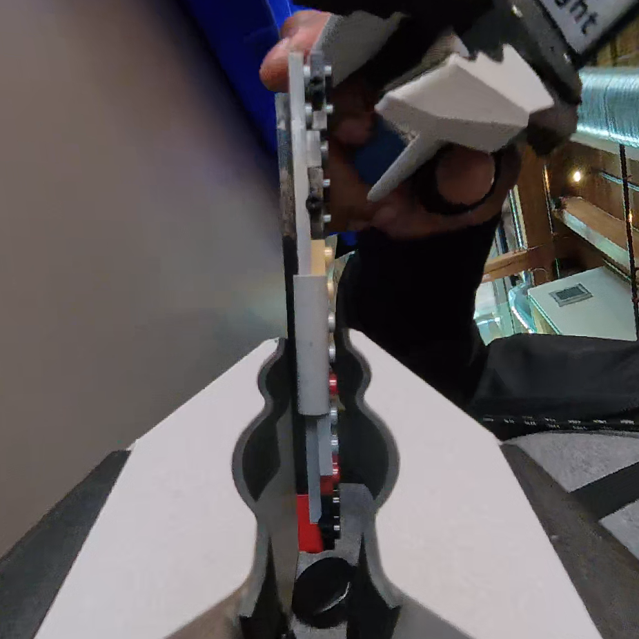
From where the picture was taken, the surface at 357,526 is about 273 mm away.
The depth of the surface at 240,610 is 65 mm.
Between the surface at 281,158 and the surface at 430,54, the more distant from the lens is the surface at 430,54.
